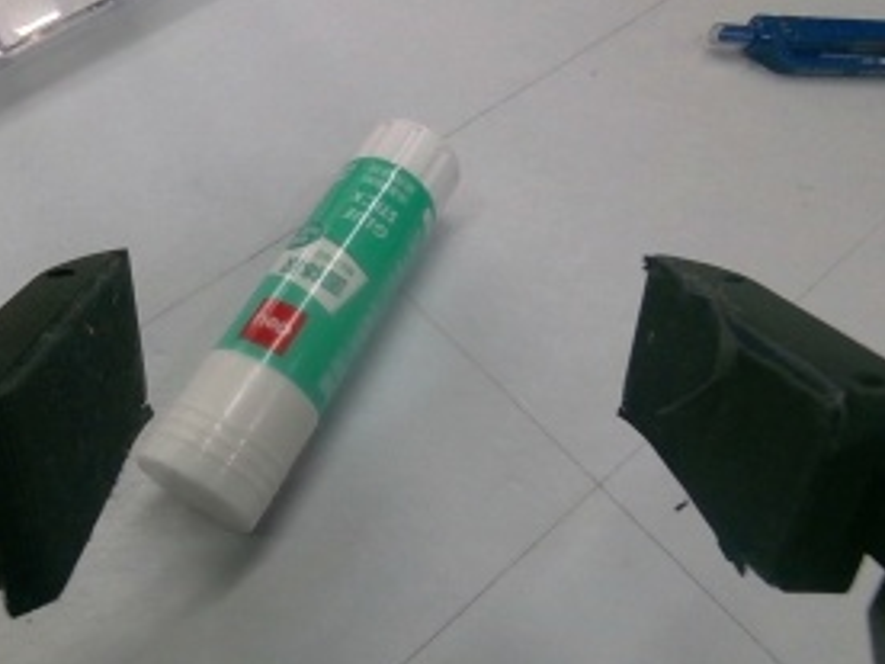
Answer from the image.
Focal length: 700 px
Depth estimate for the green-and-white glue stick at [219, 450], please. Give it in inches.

About 4.9 in.

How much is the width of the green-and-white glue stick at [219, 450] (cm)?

About 2.5 cm across.

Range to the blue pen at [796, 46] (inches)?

I'd say 7.8 in.

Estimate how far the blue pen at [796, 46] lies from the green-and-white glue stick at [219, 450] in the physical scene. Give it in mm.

Straight line: 199 mm.

